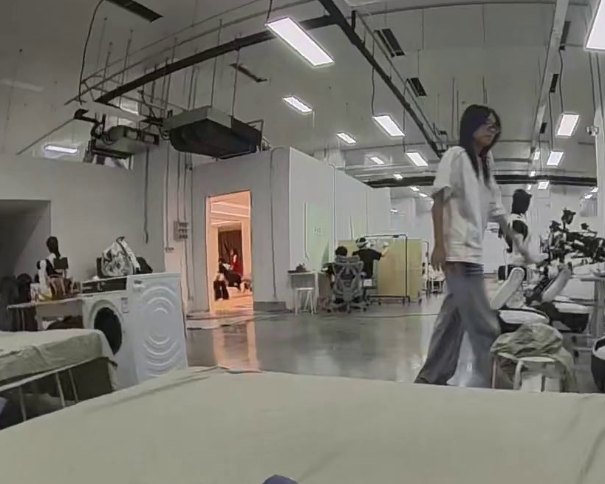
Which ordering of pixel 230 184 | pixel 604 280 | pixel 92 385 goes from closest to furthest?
pixel 92 385 → pixel 604 280 → pixel 230 184

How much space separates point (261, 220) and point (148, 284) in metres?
5.350

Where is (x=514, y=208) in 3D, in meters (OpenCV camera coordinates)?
(2.050, -0.411, 3.832)

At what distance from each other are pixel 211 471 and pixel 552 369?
133.1 centimetres

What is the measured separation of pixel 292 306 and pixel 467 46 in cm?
594.3

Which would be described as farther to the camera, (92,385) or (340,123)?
(340,123)

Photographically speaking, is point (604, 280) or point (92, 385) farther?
point (604, 280)

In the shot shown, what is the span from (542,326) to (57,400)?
2.503m

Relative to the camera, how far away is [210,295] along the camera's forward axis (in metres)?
8.731

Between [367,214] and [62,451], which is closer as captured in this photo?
[62,451]

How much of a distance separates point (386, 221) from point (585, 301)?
4734 mm

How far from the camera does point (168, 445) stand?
0.791 metres

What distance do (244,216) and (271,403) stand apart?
308.82 inches

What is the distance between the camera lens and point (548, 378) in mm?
1354

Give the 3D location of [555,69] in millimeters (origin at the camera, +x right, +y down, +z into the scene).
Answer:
(4214, -3441, 6420)

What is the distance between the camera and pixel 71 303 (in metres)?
3.081

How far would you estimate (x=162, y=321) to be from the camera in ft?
10.151

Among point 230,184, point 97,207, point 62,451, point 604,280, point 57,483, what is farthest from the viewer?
point 230,184

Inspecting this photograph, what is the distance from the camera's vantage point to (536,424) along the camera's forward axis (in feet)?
2.379

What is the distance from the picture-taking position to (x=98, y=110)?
6217 millimetres

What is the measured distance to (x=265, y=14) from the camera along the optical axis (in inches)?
259.48

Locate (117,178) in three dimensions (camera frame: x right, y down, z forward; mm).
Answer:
(-3701, -1405, 8101)

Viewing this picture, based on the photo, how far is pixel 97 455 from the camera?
2.449 ft
